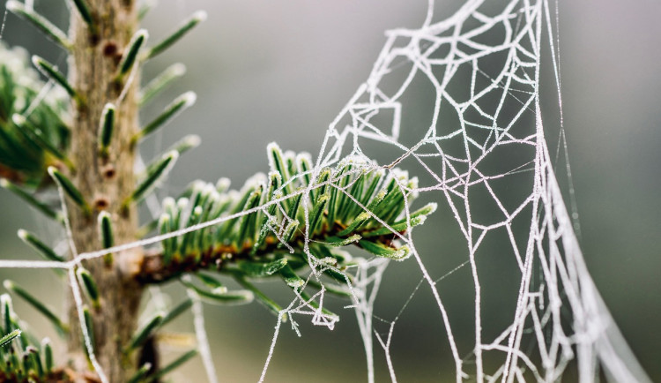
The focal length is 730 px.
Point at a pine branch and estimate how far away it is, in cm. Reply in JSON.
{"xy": [274, 216], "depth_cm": 13.6}
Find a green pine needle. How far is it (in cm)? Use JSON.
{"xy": [177, 33], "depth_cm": 16.7}
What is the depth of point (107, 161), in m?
0.16
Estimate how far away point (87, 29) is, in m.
0.17
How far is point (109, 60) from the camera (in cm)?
16.5
